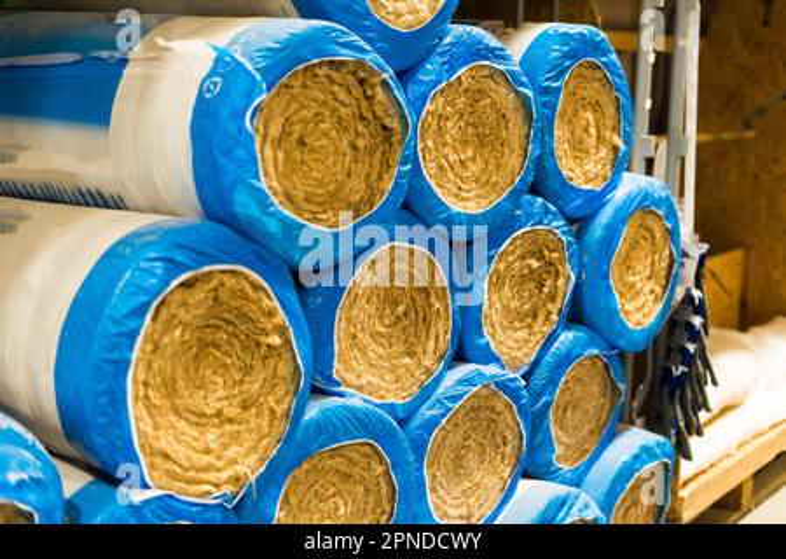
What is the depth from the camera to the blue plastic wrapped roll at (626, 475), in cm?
265.2
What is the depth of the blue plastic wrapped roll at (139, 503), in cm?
146.0
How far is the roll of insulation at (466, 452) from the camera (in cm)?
217.2
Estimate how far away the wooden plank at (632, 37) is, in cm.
282.1
